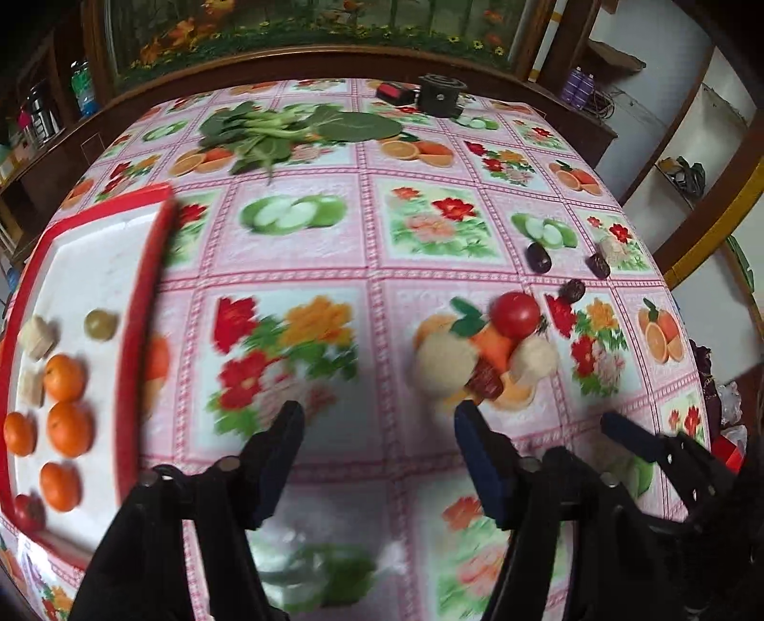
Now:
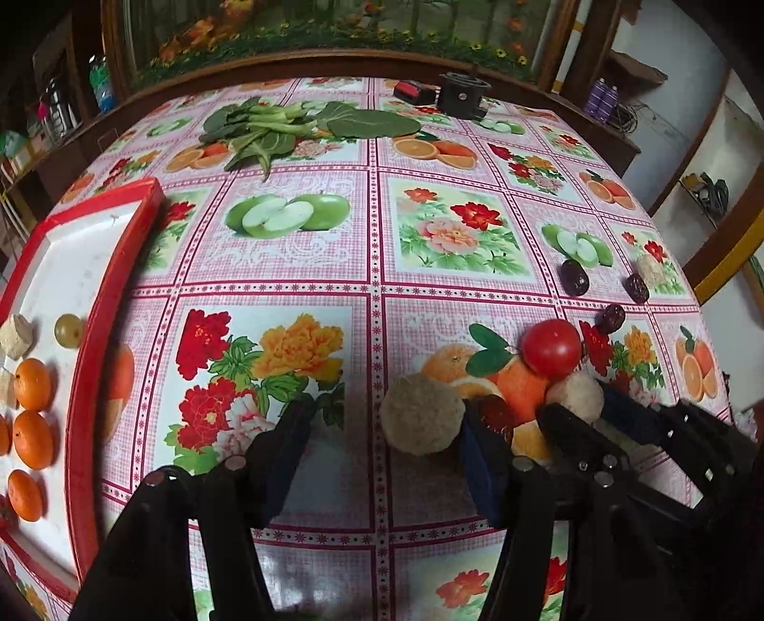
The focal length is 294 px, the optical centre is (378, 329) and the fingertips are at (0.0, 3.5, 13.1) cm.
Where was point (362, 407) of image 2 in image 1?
[370, 364]
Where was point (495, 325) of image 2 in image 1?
[472, 299]
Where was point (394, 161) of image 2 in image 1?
[381, 163]
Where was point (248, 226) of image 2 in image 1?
[261, 225]
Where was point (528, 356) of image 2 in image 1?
[496, 322]
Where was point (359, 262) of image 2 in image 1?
[359, 251]
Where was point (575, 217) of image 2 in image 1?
[543, 205]
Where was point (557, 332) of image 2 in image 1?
[518, 303]
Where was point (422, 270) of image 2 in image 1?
[410, 257]
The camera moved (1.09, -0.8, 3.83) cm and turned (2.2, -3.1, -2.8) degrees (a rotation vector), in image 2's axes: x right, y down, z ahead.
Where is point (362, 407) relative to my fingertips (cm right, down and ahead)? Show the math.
Match in image 1: (370, 364)
Lens distortion: small
Without the rotation = (370, 364) rotated by (-2.2, 3.1, 2.8) degrees = (384, 375)
Parallax in y = 375 - 407 = -32 px
Pixels from centre = 375 - 329 = 46 px
Depth = (focal length × move down - pixels from centre × move ahead) / parallax = (294 × (-0.8) - 46 × 3.83) / (-32) = (-235.2 - 176.18) / (-32) = -411.38 / (-32) = 12.9 cm
Right of the camera = (x - centre x) × depth / focal length = (362 - 378) × 12.9 / 294 = -0.7 cm
Down from the camera = (y - centre y) × depth / focal length = (407 - 329) × 12.9 / 294 = 3.4 cm
From the fingertips = (right, down, depth) - fingertips = (-0.7, 3.4, 12.9) - (0.0, 3.5, 13.1) = (-0.7, -0.1, -0.2) cm
Would the fingertips close on that exact spot? yes
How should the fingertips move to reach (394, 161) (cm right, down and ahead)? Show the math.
Match in image 1: (381, 163)
Lens distortion: too large to triangulate
Depth ≈ 22.4 cm
Right of the camera ≈ 1.4 cm
Down from the camera ≈ -14.5 cm
From the fingertips = (right, down, depth) - fingertips = (1.4, -14.5, 22.4) - (0.0, 3.5, 13.1) = (1.4, -18.0, 9.3) cm
Would the fingertips close on that exact spot? no
